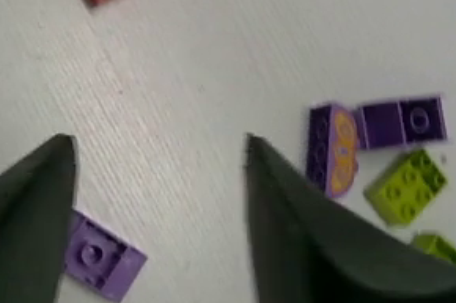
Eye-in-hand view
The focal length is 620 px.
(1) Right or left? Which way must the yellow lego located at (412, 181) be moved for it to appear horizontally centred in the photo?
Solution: left
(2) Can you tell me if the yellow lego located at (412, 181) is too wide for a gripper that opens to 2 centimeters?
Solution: yes
